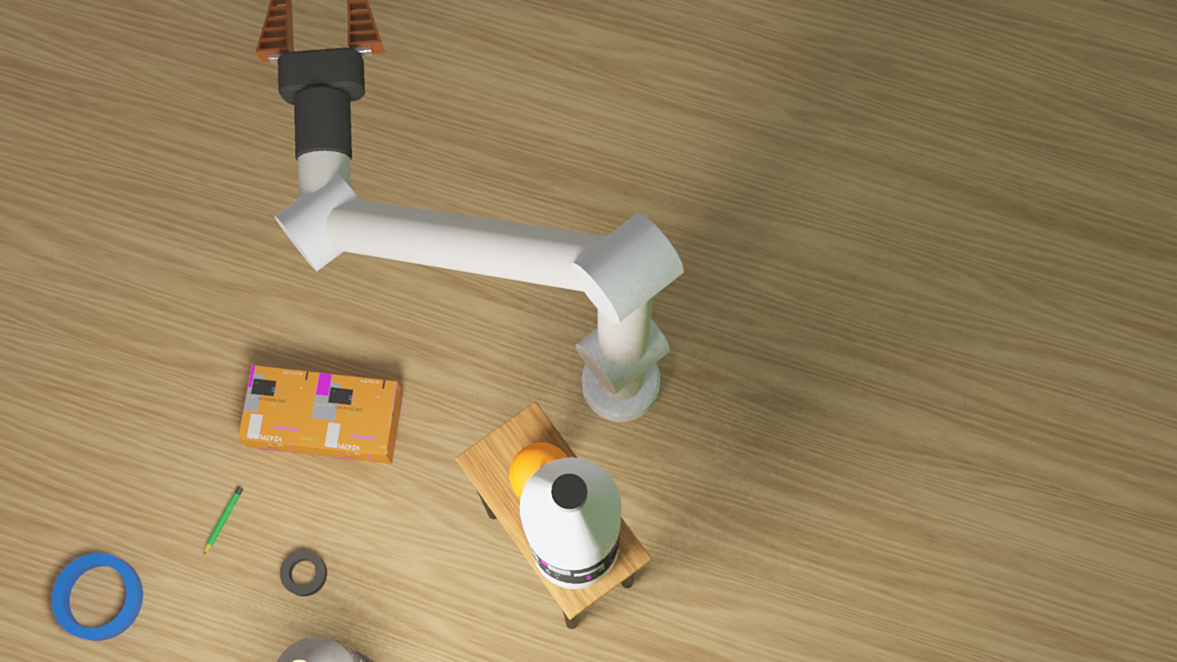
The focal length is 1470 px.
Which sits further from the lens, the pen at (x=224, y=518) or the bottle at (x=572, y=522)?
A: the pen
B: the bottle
A: the pen
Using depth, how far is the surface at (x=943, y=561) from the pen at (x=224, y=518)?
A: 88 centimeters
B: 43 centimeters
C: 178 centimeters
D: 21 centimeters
A: 88 centimeters
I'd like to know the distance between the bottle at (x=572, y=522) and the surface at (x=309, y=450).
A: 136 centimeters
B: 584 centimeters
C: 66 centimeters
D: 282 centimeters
C: 66 centimeters
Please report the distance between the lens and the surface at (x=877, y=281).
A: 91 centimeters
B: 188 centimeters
B: 188 centimeters
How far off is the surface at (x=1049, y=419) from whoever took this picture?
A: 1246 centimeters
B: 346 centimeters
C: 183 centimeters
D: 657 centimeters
C: 183 centimeters
